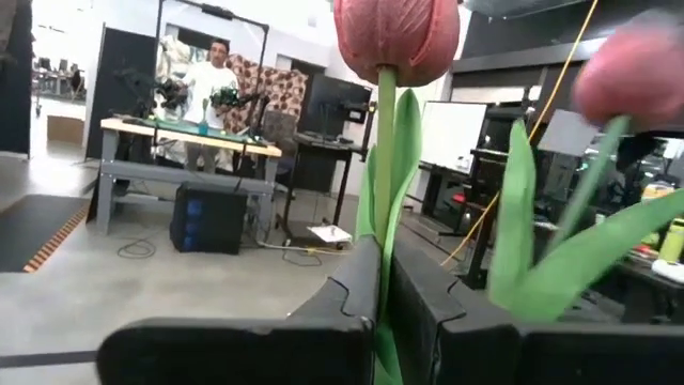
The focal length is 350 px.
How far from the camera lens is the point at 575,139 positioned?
310.0 centimetres

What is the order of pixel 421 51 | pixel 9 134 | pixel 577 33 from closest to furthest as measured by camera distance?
pixel 421 51 → pixel 577 33 → pixel 9 134

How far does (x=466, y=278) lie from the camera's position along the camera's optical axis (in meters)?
3.044

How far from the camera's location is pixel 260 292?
2236mm

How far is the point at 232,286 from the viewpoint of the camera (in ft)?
7.339

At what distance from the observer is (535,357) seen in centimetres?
3.5

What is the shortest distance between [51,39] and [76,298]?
4037 mm

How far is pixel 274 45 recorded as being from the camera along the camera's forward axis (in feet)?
13.754

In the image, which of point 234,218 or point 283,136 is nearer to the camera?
point 234,218

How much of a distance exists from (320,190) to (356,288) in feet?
15.471

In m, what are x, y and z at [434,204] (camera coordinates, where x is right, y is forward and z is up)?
(1.298, 5.055, -0.130)

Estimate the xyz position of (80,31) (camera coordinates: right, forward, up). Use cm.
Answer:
(-328.2, 424.1, 203.6)

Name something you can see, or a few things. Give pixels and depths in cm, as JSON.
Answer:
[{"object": "person", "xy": [206, 79], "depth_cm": 315.1}]

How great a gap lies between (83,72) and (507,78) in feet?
17.323

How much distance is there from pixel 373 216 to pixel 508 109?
4.280 m

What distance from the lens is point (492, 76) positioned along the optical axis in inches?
173.03

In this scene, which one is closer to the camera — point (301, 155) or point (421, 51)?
point (421, 51)

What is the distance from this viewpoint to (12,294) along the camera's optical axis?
1.703 m
